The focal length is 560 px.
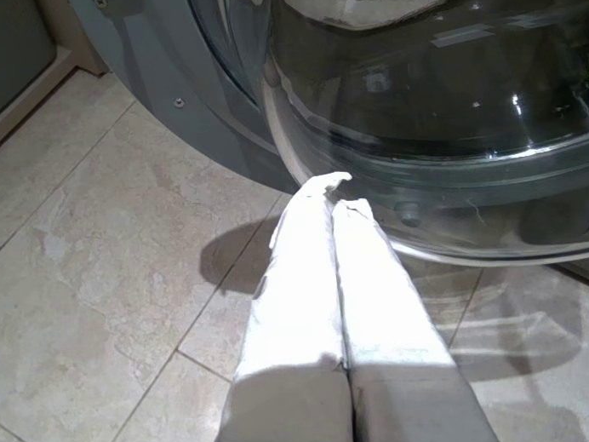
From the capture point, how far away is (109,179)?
91.1 centimetres

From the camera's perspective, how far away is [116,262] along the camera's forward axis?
833 mm

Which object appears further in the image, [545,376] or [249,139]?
[545,376]

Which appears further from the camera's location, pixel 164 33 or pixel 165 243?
pixel 165 243

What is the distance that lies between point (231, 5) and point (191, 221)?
582mm

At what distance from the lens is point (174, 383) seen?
29.30 inches

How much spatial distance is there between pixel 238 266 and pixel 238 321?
0.286ft

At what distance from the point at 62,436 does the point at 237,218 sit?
39.5 cm

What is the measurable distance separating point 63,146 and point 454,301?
68.6 cm

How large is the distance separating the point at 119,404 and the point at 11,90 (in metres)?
0.558

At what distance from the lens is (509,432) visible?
2.329 feet

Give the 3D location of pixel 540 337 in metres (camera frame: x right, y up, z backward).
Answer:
(0.343, -0.162, -0.772)

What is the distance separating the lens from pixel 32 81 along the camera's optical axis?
96.0 centimetres

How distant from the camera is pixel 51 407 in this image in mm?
727

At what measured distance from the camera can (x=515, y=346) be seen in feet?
2.513

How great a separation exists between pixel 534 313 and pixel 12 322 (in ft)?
2.462

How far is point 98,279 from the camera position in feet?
2.691

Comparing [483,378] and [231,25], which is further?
[483,378]

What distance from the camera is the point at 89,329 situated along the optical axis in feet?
2.567

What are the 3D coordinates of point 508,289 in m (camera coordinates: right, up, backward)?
(0.310, -0.099, -0.806)

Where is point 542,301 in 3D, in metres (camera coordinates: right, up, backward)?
(0.356, -0.115, -0.798)
